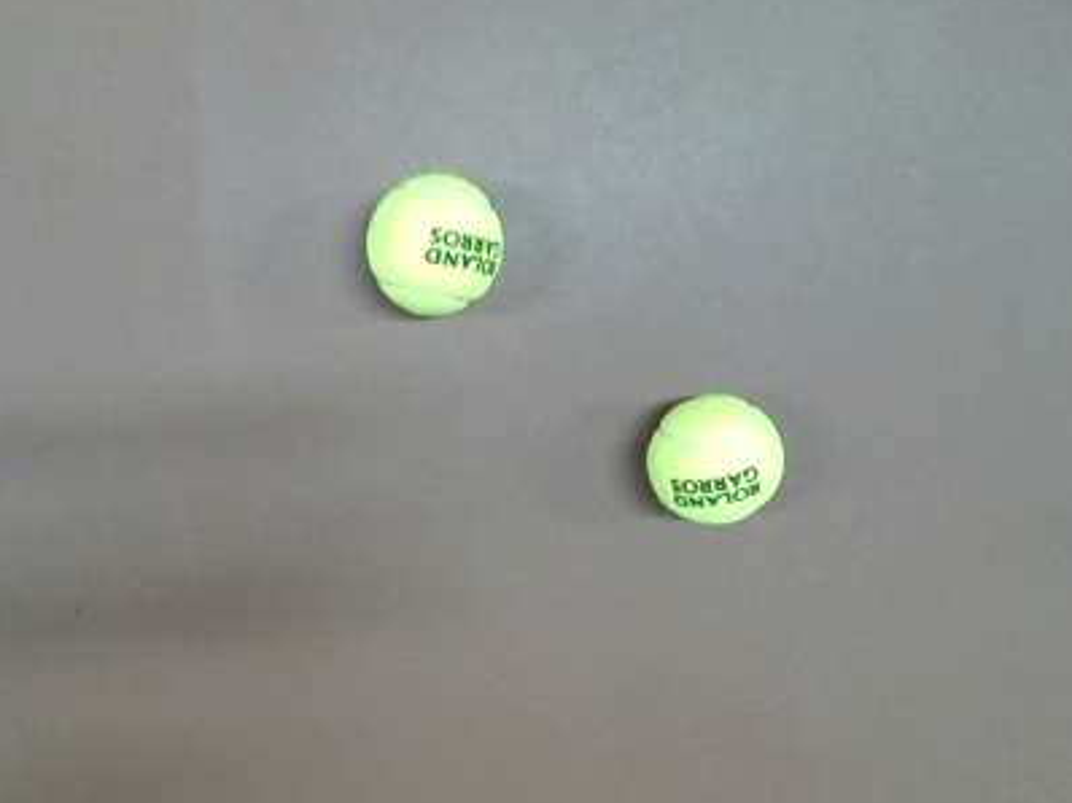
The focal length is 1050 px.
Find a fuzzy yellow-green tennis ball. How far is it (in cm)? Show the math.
Position in the image: (434, 238)
Endpoints: (405, 184), (465, 305)
Span in pixels = sqrt((465 - 405)**2 + (305 - 184)**2) = 135 px
Physical span ~ 6.4 cm
Depth = focal length * physical span / span in pixels = 1050 * 6.4 / 135 = 49.8 cm
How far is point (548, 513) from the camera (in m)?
0.59
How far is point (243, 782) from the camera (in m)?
0.63
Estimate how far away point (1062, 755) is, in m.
0.62
